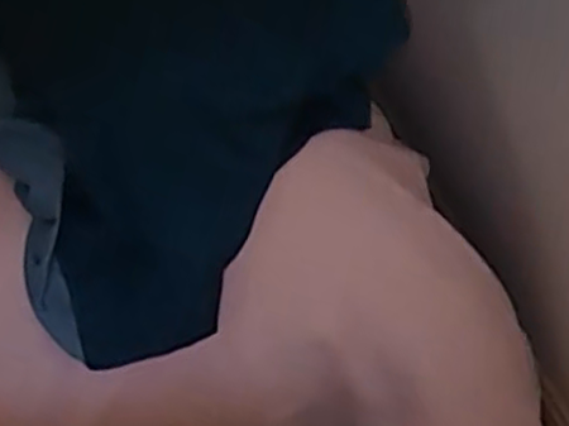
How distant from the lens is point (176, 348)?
67.4 centimetres

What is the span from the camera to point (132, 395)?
27.36 inches

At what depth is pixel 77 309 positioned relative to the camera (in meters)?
0.67

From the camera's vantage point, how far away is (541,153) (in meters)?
0.87

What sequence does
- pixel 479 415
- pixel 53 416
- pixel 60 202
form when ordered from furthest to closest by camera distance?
pixel 479 415 → pixel 53 416 → pixel 60 202

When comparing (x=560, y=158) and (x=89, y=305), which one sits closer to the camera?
(x=89, y=305)

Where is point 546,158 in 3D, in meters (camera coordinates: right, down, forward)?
(0.254, -0.053, 0.868)

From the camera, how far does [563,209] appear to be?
2.911 feet

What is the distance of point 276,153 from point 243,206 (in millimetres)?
46

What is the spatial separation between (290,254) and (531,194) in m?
0.34

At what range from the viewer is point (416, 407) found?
757 millimetres

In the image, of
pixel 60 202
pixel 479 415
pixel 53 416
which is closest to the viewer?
pixel 60 202

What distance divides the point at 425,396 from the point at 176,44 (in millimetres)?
356

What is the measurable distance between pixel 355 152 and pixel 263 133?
0.08 meters

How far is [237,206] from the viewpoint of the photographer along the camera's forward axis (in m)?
0.67

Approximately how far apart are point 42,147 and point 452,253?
0.34m

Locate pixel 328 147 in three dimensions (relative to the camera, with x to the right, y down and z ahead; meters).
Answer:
(0.033, -0.050, 0.680)

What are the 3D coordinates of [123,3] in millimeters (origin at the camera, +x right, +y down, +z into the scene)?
(-134, -174, 749)

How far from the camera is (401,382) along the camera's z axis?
0.75m

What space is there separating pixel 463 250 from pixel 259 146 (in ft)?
0.71

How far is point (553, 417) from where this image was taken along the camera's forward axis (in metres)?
0.97

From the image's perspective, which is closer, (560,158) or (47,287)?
(47,287)
